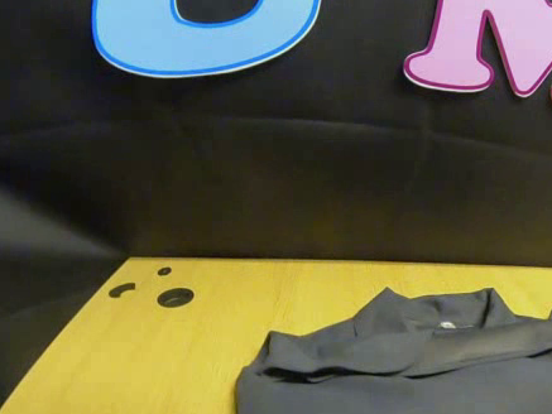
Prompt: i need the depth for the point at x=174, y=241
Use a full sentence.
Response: Measured from the camera, the point at x=174, y=241 is 64.8 centimeters away.

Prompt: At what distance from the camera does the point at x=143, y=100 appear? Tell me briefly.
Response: The depth of the point at x=143, y=100 is 50.9 centimeters.

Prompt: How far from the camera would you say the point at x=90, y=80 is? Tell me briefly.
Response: The scene depth at the point at x=90, y=80 is 49.0 centimeters.

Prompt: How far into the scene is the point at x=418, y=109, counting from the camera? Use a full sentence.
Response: The distance from the camera to the point at x=418, y=109 is 48.9 centimeters.

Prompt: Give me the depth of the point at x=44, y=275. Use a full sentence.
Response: Measured from the camera, the point at x=44, y=275 is 61.1 centimeters away.

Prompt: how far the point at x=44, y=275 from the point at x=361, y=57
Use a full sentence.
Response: A straight line from the point at x=44, y=275 to the point at x=361, y=57 would be 60.9 centimeters long.

